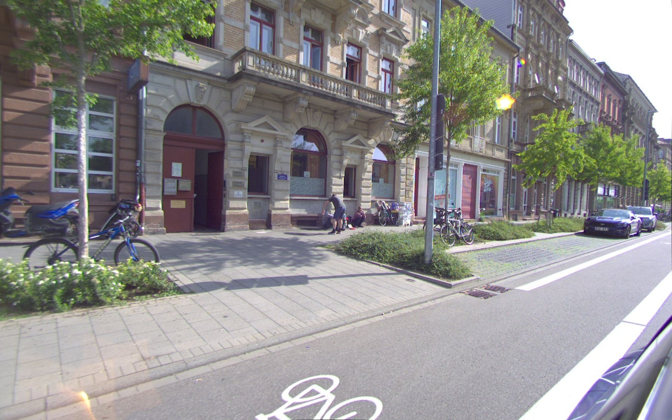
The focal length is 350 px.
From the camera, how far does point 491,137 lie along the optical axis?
23428mm

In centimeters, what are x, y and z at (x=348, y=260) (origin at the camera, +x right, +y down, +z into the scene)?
(38, 120, 795)

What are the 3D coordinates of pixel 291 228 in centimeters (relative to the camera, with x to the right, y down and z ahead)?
(-149, 82, 1299)

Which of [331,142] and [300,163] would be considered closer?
[331,142]

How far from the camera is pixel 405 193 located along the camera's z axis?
58.0 ft

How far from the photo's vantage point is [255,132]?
1219cm

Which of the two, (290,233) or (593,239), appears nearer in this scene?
(290,233)

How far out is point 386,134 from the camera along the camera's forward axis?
54.2ft

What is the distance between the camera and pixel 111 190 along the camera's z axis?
9.78m

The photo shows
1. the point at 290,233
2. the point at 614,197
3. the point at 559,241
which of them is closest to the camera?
the point at 290,233

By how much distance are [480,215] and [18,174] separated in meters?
22.6

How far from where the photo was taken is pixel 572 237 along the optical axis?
15610 millimetres

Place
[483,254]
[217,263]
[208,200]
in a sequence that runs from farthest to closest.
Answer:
[208,200], [483,254], [217,263]

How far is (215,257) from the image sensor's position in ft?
24.6

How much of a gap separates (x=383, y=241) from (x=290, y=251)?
90.6 inches

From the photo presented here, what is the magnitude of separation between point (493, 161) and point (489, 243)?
13662mm

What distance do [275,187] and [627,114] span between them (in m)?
57.4

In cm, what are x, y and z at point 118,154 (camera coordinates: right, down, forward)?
(-588, -138, 961)

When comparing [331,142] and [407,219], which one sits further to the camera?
[407,219]

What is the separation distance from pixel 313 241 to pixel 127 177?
5.47 metres

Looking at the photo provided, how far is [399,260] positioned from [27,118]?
9.30 m

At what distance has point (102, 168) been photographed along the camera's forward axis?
9.65 metres

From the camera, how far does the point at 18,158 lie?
8.24 m
